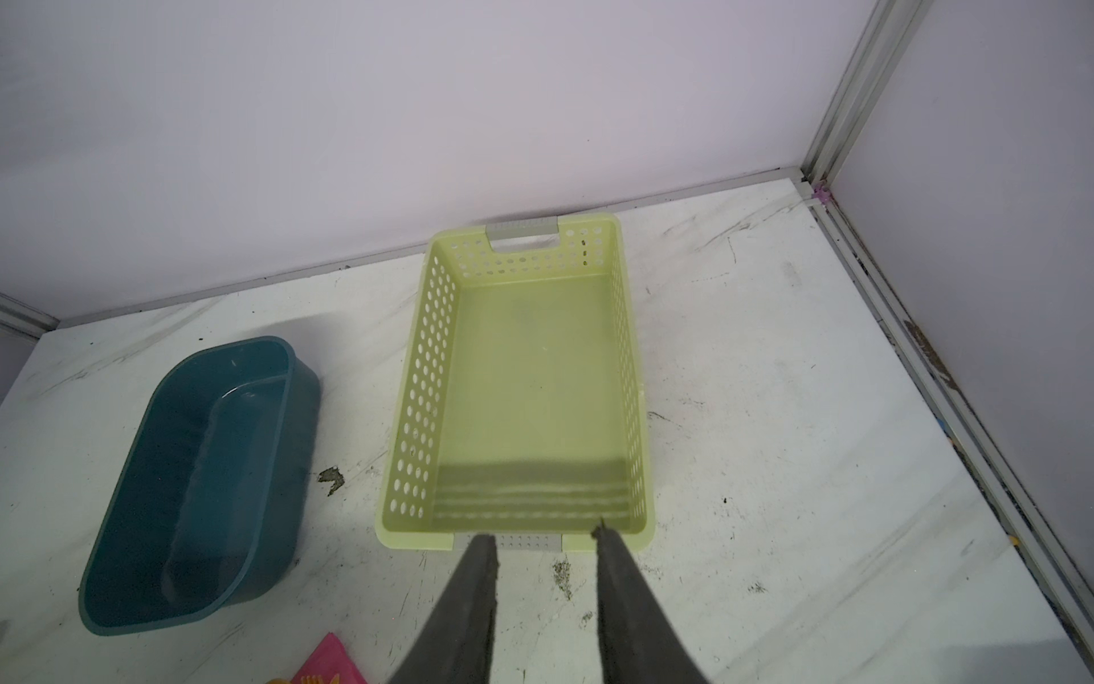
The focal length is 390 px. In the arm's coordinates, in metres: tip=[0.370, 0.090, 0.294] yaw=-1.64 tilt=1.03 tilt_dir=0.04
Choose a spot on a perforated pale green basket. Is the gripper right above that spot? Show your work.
Perforated pale green basket: pixel (518, 459)
Going straight down, the gripper lands at: (597, 575)
Error right in the picture ≈ -0.069 m
Error up in the picture ≈ 0.092 m
Picture right, in the arm's axes = (cos(yaw), sin(yaw)) = (cos(-1.64), sin(-1.64)) = (-0.069, -0.998)
Picture up, in the arm's axes = (-sin(yaw), cos(yaw)) = (0.998, -0.069)
Move = error right × picture right + error up × picture up = -0.069 × (-0.069, -0.998) + 0.092 × (0.998, -0.069) = (0.097, 0.063) m
Target = tip + move = (0.370, 0.090) + (0.097, 0.063) = (0.467, 0.153) m
Distance to move = √(0.097² + 0.063²) = 0.116 m
Lined up (within 0.02 m)? 0.116 ≥ 0.02, so no
